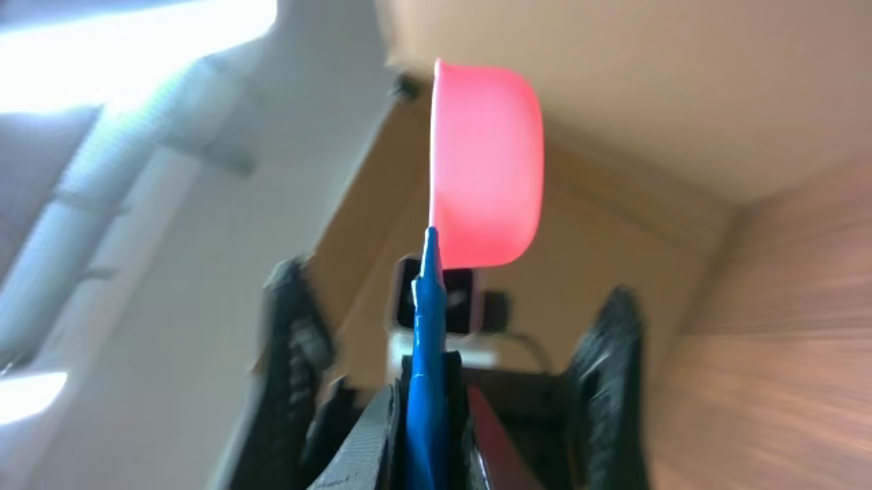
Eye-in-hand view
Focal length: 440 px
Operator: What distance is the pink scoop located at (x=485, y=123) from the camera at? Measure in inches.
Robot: Approx. 5.2 in.
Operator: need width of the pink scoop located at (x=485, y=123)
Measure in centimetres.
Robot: Approx. 3.5 cm.
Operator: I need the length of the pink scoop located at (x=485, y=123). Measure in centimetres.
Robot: Approx. 6.3 cm.
